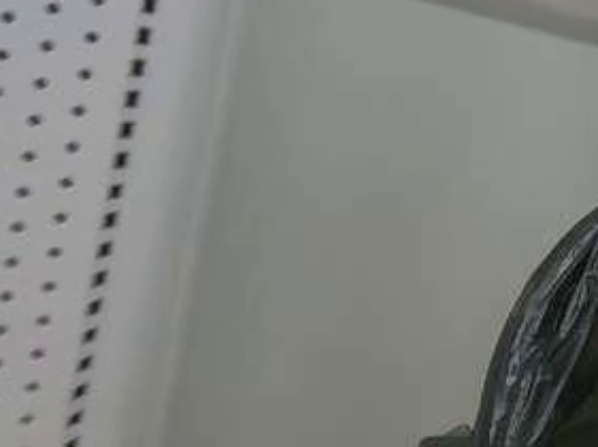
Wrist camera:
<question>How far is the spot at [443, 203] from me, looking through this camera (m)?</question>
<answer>About 0.915 m.</answer>
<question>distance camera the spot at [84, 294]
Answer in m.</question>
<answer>About 0.396 m.</answer>
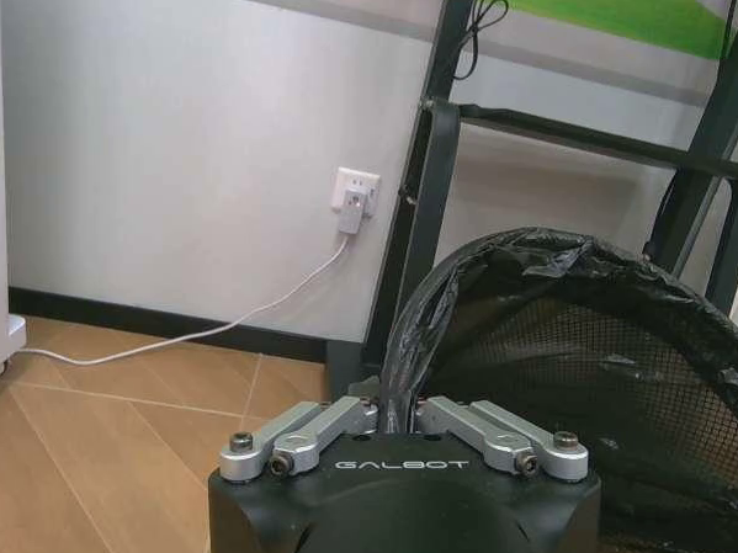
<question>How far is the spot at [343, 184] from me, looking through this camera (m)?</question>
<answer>About 0.961 m.</answer>
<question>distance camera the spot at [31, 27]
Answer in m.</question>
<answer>About 0.843 m.</answer>
